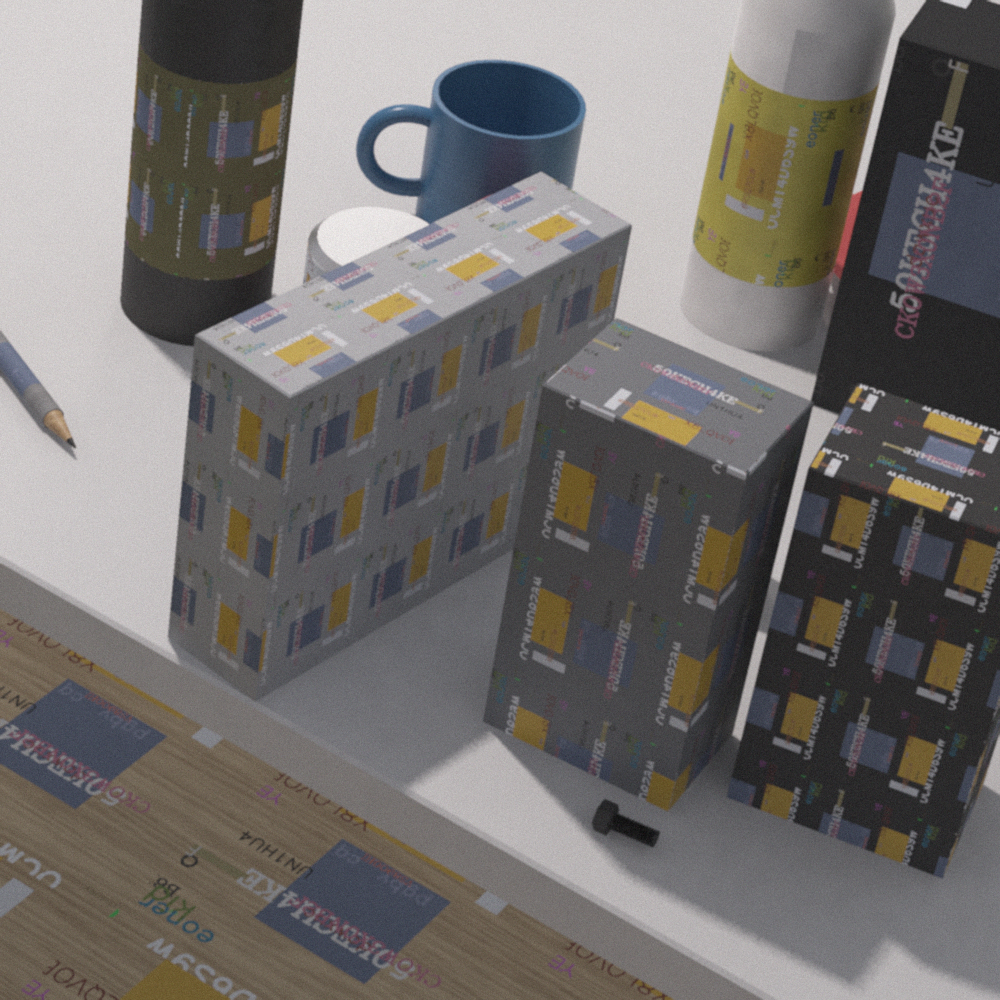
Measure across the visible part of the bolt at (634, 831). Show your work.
Real size ≈ 2.9 cm
Endpoints: (595, 812), (656, 842)
Apparent size = sqrt((656 - 595)^2 + (842 - 812)^2) = 68 px
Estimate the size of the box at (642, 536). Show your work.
Real size ≈ 19.1 cm
Endpoints: (585, 771), (689, 349)
Apparent size = sqrt((689 - 585)^2 + (771 - 349)^2) = 435 px
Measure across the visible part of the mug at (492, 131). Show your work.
Real size ≈ 12.3 cm
Endpoints: (359, 164), (585, 109)
Apparent size = sqrt((585 - 359)^2 + (164 - 109)^2) = 233 px
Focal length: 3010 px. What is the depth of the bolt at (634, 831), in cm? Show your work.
Depth = focal length * real size / apparent size = 3010 * 2.9 / 68 = 128.4 cm
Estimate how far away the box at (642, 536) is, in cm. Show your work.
Depth = focal length * real size / apparent size = 3010 * 19.1 / 435 = 132.2 cm
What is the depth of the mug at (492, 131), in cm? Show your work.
Depth = focal length * real size / apparent size = 3010 * 12.3 / 233 = 158.9 cm
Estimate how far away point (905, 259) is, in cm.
146.1
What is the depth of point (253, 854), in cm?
247.1
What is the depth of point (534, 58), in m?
1.776
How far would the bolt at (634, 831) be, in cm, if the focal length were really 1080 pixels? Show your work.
Depth = focal length * real size / apparent size = 1080 * 2.9 / 68 = 46.1 cm
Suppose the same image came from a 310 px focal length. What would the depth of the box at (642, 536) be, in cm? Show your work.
Depth = focal length * real size / apparent size = 310 * 19.1 / 435 = 13.6 cm
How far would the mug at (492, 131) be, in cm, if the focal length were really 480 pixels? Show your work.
Depth = focal length * real size / apparent size = 480 * 12.3 / 233 = 25.3 cm
